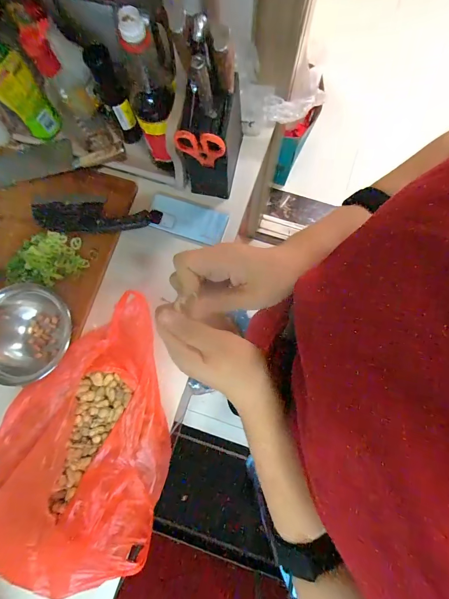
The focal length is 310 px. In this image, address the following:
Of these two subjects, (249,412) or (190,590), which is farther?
(190,590)

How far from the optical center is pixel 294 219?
4.849ft

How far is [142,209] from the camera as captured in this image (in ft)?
2.073

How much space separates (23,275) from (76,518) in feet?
1.415

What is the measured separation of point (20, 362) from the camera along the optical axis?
0.539 meters

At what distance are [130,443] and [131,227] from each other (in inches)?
15.93

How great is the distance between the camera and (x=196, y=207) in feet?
2.102

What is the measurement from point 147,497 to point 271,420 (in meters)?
0.362

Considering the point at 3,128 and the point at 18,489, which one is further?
the point at 3,128

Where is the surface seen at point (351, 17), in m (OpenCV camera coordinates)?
(0.438, -0.970, 1.049)

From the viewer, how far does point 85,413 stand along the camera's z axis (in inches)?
20.21

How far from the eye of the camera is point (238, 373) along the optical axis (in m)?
0.258

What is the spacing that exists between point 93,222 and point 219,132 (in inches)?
12.19

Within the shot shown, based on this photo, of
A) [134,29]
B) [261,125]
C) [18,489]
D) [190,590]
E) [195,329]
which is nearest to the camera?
[195,329]

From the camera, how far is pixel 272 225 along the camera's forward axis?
1.445 metres

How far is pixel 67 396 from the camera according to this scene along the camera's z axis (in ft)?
1.650

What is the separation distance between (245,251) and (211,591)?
101.4 centimetres

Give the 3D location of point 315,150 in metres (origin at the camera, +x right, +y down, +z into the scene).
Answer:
(0.569, -0.930, 1.912)

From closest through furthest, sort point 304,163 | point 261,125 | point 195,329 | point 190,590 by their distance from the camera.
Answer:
1. point 195,329
2. point 261,125
3. point 190,590
4. point 304,163

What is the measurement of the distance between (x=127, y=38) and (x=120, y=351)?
0.468 m

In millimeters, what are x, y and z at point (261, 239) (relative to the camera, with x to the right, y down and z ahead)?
(175, -283, 1433)

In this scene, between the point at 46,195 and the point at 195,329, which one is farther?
the point at 46,195

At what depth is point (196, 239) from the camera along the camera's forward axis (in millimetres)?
630
